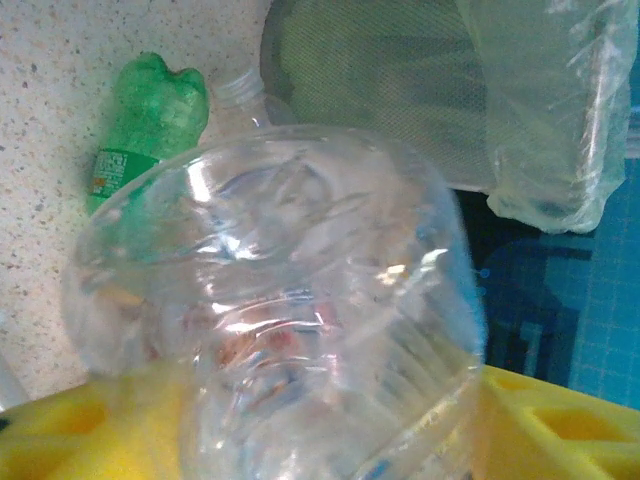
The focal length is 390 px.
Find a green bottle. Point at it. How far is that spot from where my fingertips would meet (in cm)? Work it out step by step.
Where the fingertips would meet: pixel (325, 382), depth ≈ 9.3 cm
Green bottle: pixel (161, 112), depth ≈ 24.8 cm
Ahead = object depth − fingertip depth = 24.8 − 9.3 = 15.5 cm
Right of the fingertips ≈ -10.3 cm
Down from the fingertips ≈ -11.6 cm
Straight-line distance = √(ahead² + right² + down²) = √(15.5² + (-10.3)² + (-11.6)²) = 21.9 cm
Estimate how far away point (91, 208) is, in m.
0.245
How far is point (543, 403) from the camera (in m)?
0.069
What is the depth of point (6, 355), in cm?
23.9
